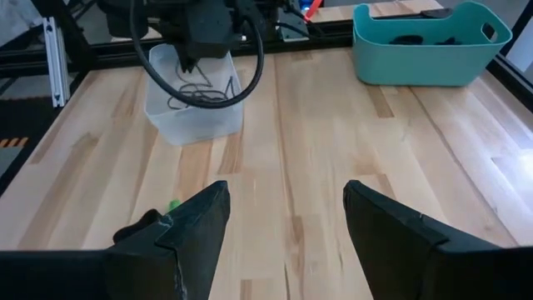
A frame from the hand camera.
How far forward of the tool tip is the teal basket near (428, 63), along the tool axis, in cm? 30.7 cm
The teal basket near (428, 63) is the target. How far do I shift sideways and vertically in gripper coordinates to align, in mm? 223 mm to the right, 32 mm up
